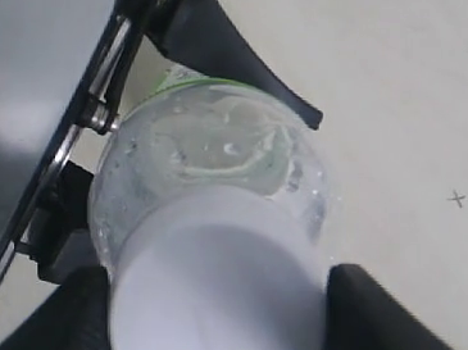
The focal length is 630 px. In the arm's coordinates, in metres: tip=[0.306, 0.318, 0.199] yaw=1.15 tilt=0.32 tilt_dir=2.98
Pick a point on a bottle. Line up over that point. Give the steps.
Bottle: at (210, 199)
Spot straight below the gripper: (221, 313)
Offset right in the image ≈ -0.003 m
Offset up in the image ≈ 0.023 m
Image right, in the arm's axes = (cos(yaw), sin(yaw)) = (cos(1.15), sin(1.15)) = (0.408, 0.913)
Image up, in the arm's axes = (-sin(yaw), cos(yaw)) = (-0.913, 0.408)
Move = offset right · image right + offset up · image up = -0.003 · (0.408, 0.913) + 0.023 · (-0.913, 0.408) = (-0.022, 0.007) m
Target = tip + move = (0.306, 0.318) + (-0.022, 0.007) = (0.284, 0.325) m
Length of the move = √((-0.022)² + 0.007²) = 0.023 m
Lined up to begin with (within 0.02 m)? 0.023 ≥ 0.02, so no
